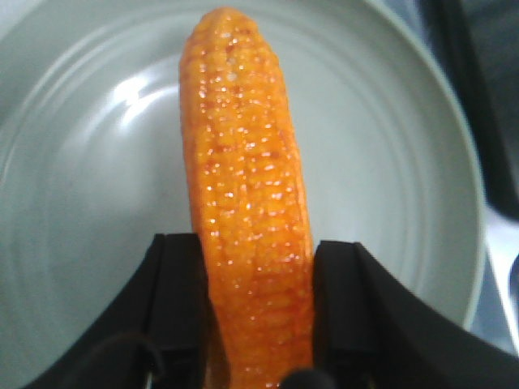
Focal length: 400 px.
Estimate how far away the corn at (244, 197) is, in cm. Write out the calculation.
Physical size ≈ 3.2 cm
Edges: (190, 205), (303, 189)
Size in the image = √((303 - 190)² + (205 - 189)²) = 114 px
Distance = focal length × physical size / size in the image = 400 × 3.2 / 114 = 11.2 cm
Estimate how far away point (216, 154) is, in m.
0.110
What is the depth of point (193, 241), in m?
0.107
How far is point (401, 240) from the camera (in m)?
0.167
